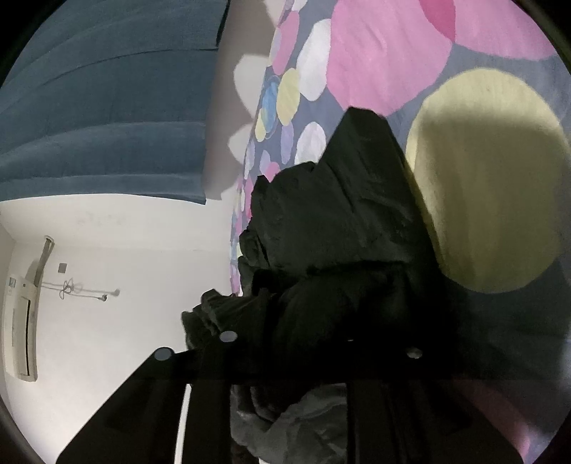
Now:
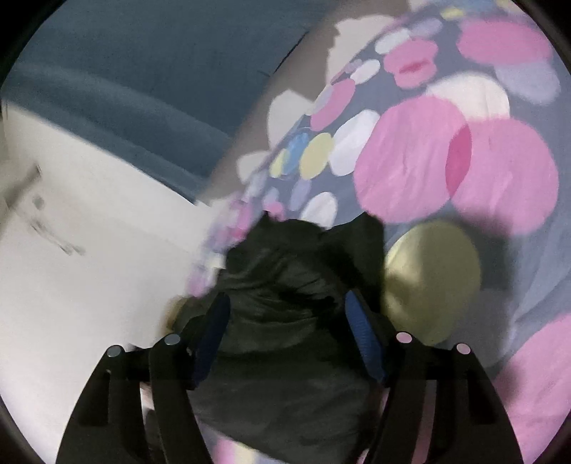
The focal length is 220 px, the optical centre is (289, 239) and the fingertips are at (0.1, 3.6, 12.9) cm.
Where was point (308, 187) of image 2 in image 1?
[292, 130]
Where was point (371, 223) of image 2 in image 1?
[362, 116]
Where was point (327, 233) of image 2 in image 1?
[318, 162]
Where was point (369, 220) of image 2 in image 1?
[358, 112]
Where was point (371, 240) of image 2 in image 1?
[369, 137]
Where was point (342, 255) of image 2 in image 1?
[342, 172]
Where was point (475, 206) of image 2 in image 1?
[491, 33]
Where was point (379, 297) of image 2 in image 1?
[419, 210]
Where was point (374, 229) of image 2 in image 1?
[370, 123]
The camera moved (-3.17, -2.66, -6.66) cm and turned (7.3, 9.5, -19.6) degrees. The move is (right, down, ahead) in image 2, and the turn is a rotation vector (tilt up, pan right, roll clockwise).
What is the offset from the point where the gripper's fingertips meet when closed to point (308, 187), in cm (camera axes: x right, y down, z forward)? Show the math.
Same point in image 1: (292, 130)
Lens distortion: too large to triangulate
Estimated depth ≈ 36.5 cm
Right of the camera ≈ 3.4 cm
Down from the camera ≈ -8.7 cm
Offset = (right, down, depth) − fingertips = (3.4, -8.7, 36.5) − (0.1, 3.6, 12.9) = (3.3, -12.3, 23.6) cm
Would closing now pinch that exact spot? no
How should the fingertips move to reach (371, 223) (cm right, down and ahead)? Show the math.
Same point in image 1: (362, 116)
Lens distortion: too large to triangulate
Estimated depth ≈ 20.0 cm
Right of the camera ≈ 7.9 cm
Down from the camera ≈ -1.5 cm
Offset = (right, down, depth) − fingertips = (7.9, -1.5, 20.0) − (0.1, 3.6, 12.9) = (7.8, -5.1, 7.1) cm
Would closing now pinch that exact spot? no
